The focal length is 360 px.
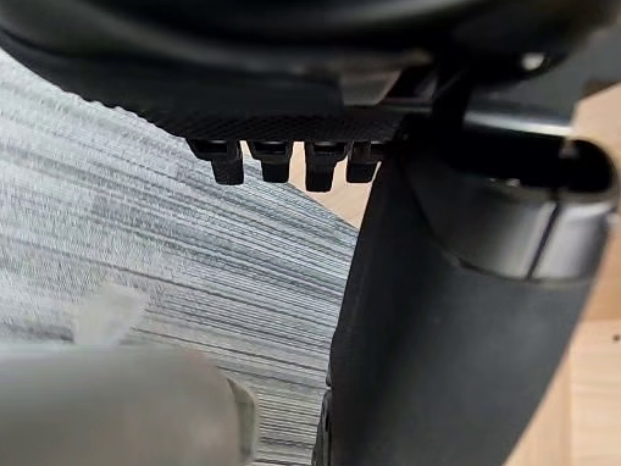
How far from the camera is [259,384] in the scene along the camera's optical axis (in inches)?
18.60

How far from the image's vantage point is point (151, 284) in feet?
1.451

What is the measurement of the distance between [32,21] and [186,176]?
0.471m

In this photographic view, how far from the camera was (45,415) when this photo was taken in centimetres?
12.7

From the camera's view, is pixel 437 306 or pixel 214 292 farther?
pixel 214 292

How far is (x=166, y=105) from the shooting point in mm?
60

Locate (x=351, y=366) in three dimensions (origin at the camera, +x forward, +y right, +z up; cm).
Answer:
(6.2, 0.7, -2.3)

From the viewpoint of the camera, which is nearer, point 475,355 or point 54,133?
point 475,355

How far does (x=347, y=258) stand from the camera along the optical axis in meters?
0.586

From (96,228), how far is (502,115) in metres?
0.469

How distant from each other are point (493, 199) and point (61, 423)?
15.7cm

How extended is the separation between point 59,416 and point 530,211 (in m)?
0.162

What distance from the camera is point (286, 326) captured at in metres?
0.510

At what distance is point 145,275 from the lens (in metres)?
0.442

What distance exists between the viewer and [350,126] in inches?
2.63

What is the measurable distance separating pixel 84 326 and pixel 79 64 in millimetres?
429

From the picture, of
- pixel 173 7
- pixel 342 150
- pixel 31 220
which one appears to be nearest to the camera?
pixel 173 7

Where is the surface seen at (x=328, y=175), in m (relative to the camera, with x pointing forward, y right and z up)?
(0.146, 0.007, 0.023)

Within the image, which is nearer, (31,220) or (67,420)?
(67,420)

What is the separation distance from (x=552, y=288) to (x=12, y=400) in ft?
0.526

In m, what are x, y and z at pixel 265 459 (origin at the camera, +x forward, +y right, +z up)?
(0.453, -0.057, -0.284)

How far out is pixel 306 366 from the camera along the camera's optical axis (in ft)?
1.674

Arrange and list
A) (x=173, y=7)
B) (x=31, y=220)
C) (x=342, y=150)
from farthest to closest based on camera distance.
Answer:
(x=31, y=220), (x=342, y=150), (x=173, y=7)
